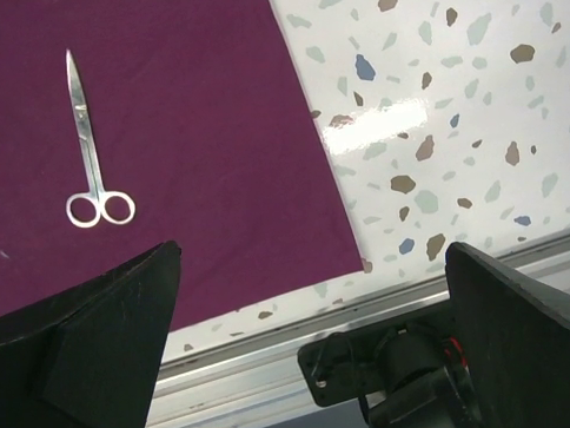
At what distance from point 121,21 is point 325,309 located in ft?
0.94

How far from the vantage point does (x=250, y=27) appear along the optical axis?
33.0 centimetres

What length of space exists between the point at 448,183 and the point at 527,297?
0.30 meters

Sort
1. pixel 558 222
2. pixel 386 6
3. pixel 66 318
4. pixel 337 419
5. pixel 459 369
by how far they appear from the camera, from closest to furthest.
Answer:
1. pixel 66 318
2. pixel 386 6
3. pixel 558 222
4. pixel 459 369
5. pixel 337 419

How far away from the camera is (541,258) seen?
407mm

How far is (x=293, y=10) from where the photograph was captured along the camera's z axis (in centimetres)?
32.8

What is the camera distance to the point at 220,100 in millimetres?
350

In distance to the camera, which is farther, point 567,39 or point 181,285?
point 181,285

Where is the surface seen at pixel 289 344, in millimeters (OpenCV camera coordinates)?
(4, 121, 436)

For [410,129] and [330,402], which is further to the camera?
[330,402]

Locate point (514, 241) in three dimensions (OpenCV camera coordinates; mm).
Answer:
(205, 24, 400)

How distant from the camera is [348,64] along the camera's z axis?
34.3 cm

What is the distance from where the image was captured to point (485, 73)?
0.34 metres

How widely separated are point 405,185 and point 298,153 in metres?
0.09

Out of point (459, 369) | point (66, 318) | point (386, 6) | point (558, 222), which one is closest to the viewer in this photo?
point (66, 318)

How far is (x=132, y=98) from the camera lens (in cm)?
34.8

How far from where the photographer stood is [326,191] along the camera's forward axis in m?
0.38

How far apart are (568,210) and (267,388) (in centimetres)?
32.2

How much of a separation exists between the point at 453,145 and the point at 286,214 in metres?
0.15

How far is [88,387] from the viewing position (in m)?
0.09

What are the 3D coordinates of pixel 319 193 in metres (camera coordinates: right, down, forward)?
(0.029, -0.016, 0.378)

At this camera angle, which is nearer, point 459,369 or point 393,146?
point 393,146

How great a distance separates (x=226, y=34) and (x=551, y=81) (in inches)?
10.02
